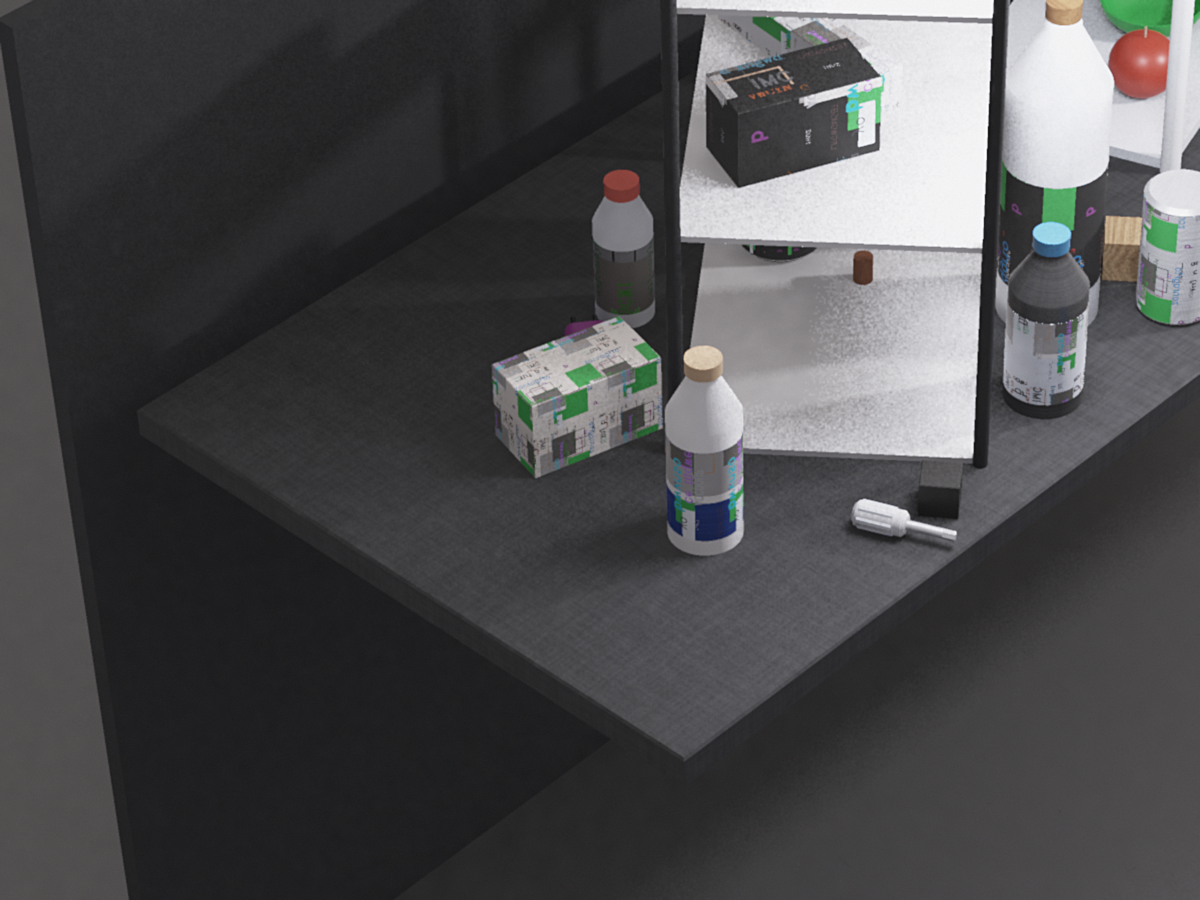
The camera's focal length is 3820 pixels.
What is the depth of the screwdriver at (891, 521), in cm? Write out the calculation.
Physical size ~ 8.5 cm
Opposite edges: (852, 511), (955, 537)
Apparent size = sqrt((955 - 852)**2 + (537 - 511)**2) = 106 px
Distance = focal length * physical size / apparent size = 3820 * 8.5 / 106 = 306.3 cm
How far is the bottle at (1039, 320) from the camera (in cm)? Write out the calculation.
Physical size ~ 6.5 cm
Opposite edges: (1006, 318), (1086, 323)
Apparent size = sqrt((1086 - 1006)**2 + (323 - 318)**2) = 80 px
Distance = focal length * physical size / apparent size = 3820 * 6.5 / 80 = 310.4 cm
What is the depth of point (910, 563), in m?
3.04
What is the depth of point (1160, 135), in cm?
347.4
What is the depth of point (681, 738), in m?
2.89
